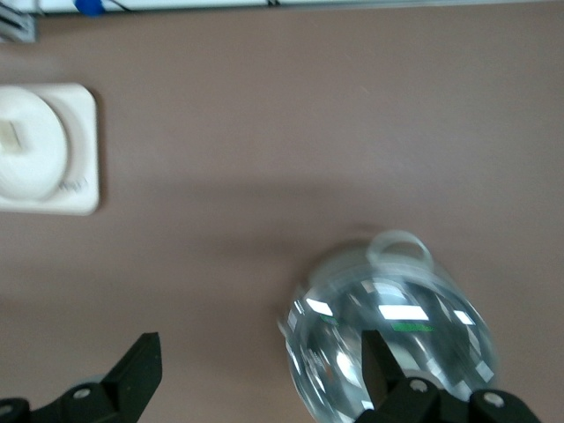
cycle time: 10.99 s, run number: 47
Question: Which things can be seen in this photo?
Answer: Black gripper fingers, a clear shiny rounded object, a white square item with a round knob, a brown surface

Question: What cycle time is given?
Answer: The cycle time given is 10.99 s.

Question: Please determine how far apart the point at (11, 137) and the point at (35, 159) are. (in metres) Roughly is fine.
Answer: About 0.06 m.

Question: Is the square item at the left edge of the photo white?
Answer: Yes, the square item at the left edge is white.

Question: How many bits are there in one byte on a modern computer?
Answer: There are eight bits in one byte.

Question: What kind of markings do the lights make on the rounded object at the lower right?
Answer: They make bright white reflections, with a small green one among them.

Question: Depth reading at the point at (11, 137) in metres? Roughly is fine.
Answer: About 0.61 m.

